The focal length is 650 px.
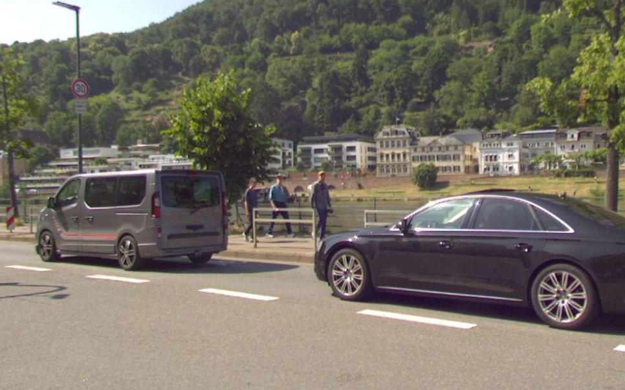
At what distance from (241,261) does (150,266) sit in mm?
2725

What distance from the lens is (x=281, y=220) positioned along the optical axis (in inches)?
706

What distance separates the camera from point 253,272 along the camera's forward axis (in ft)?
40.8

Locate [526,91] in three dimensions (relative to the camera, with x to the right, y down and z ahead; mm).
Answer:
(4100, -1920, 12017)

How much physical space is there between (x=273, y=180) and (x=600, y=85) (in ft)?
29.5

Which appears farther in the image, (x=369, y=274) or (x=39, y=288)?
(x=39, y=288)

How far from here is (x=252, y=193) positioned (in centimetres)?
1718

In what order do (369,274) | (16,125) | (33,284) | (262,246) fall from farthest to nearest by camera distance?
1. (16,125)
2. (262,246)
3. (33,284)
4. (369,274)

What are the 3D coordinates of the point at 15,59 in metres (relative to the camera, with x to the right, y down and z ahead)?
(-12.24, -5.50, 27.56)

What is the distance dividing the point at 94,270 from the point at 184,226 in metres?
2.35

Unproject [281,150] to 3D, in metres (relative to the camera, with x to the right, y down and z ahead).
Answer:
(-0.93, -1.34, 19.89)

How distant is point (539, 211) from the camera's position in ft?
23.5

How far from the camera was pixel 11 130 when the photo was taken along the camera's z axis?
28.0 meters

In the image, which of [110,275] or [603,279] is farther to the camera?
[110,275]

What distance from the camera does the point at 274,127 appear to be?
19.9 m

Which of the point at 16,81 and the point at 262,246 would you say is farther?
the point at 16,81

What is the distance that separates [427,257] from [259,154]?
12.7 metres

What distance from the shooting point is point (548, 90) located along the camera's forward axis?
1199cm

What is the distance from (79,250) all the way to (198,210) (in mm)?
2951

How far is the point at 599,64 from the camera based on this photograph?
11933 millimetres

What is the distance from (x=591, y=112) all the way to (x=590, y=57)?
109 centimetres

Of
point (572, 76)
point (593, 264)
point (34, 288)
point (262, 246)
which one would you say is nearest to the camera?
point (593, 264)

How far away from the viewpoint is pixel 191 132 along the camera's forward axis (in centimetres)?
1959
